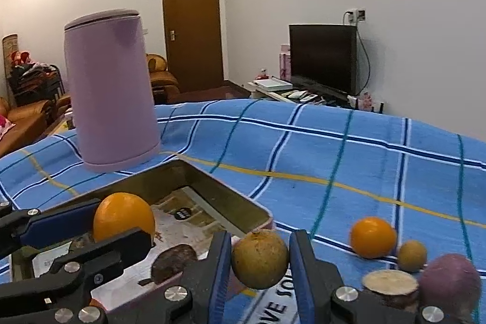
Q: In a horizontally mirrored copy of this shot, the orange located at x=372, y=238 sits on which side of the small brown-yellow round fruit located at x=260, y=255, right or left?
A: left
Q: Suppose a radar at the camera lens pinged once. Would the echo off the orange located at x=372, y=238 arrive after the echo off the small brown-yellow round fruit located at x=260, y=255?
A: yes
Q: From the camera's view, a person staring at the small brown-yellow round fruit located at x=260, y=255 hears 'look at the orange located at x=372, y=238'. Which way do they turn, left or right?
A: right
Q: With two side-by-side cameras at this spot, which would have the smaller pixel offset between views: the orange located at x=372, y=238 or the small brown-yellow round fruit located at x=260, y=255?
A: the orange
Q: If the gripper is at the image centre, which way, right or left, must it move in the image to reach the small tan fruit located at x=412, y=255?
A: right
